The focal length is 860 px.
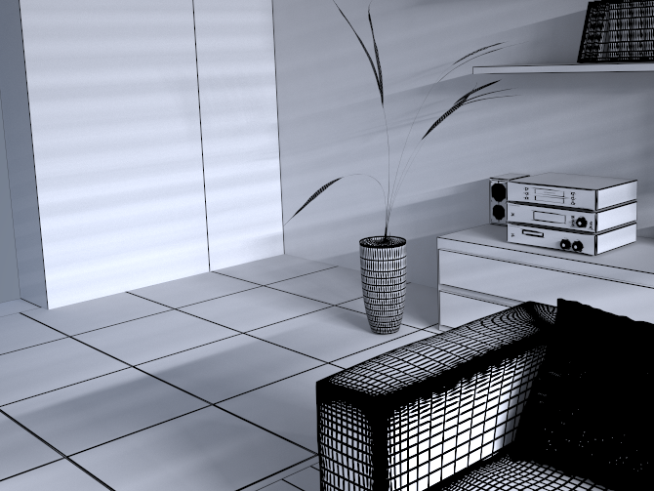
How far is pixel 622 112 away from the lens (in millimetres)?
3802

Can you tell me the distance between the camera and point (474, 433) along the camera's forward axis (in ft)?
7.05

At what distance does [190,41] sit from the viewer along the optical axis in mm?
5035

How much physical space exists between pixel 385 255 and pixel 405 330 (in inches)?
16.8

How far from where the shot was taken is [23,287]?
487 cm

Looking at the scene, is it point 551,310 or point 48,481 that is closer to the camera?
point 551,310

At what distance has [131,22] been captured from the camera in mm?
4751

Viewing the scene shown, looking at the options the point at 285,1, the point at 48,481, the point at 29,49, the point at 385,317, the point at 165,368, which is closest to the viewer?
the point at 48,481

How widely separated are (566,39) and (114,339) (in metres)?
2.55

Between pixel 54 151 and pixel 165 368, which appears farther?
pixel 54 151

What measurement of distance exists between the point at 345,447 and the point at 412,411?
0.59 feet

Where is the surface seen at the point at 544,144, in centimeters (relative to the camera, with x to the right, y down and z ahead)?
(104, -48, 413)

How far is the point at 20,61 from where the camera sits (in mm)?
4416

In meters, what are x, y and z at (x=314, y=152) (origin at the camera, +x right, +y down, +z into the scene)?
(-0.08, -0.58, 5.35)

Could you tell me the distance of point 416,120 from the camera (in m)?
4.70

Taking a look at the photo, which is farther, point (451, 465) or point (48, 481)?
point (48, 481)

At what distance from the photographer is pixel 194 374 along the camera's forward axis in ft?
12.0

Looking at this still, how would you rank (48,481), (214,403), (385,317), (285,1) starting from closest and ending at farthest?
1. (48,481)
2. (214,403)
3. (385,317)
4. (285,1)

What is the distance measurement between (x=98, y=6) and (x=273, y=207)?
1.73 meters

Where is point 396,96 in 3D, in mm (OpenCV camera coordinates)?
(389, -834, 4767)

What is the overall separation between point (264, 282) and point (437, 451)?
3.08 metres

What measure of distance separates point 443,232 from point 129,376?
1.90 metres

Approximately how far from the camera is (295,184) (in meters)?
5.55
